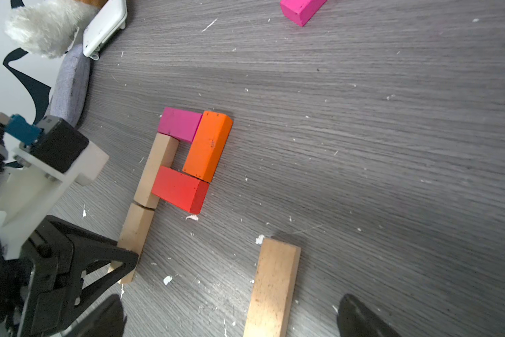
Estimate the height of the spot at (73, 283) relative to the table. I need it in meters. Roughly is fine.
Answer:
approximately 0.07 m
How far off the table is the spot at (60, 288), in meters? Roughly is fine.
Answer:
approximately 0.08 m
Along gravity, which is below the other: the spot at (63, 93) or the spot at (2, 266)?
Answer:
the spot at (63, 93)
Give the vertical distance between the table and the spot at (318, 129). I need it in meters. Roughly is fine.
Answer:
approximately 0.00 m
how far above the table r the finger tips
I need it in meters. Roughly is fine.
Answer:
approximately 0.08 m
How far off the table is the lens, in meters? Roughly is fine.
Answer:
approximately 0.17 m
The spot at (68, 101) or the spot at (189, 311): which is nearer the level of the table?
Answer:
the spot at (189, 311)
